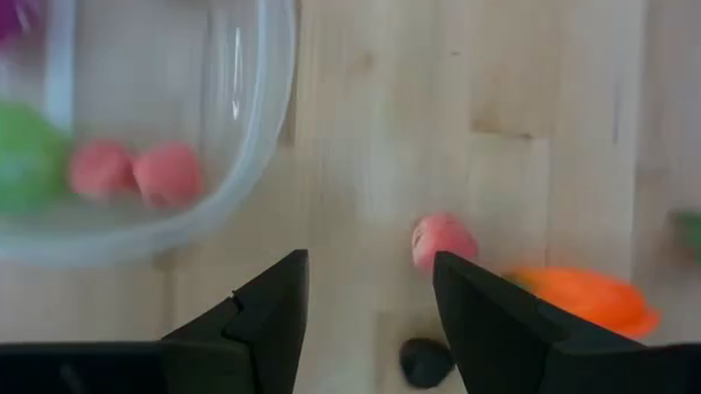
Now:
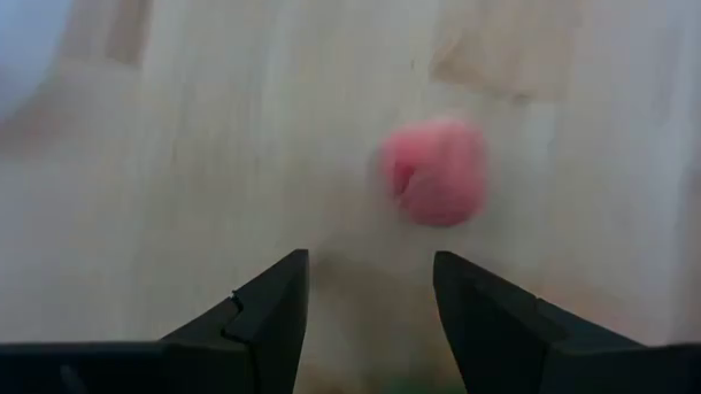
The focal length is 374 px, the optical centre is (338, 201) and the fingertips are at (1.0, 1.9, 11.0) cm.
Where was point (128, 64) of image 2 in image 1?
[287, 146]
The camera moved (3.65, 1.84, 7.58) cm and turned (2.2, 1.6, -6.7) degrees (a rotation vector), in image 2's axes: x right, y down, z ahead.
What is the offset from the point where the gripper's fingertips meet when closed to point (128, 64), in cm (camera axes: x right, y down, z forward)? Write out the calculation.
In image 1: (287, 146)
Lens distortion: small
Corrected for the turn = (287, 146) rotated by (-2.2, -1.6, 6.7) degrees = (283, 154)
Shift in x = 283 - 128 = 155 px
Pixels from centre = 283 - 338 = -55 px
Depth = (focal length · move right - pixels from centre · move ahead) / shift = (374 · 3.65 - (-55) · 7.58) / 155 = (1365.1 - (-416.9)) / 155 = 1782 / 155 = 11.5 cm
Right of the camera ≈ -6.6 cm
Down from the camera ≈ -4.3 cm
From the fingertips = (right, down, depth) - fingertips = (-6.6, -4.3, 11.5) - (1.0, 1.9, 11.0) = (-7.6, -6.2, 0.5) cm
If I closed now, would that point be between the fingertips? no
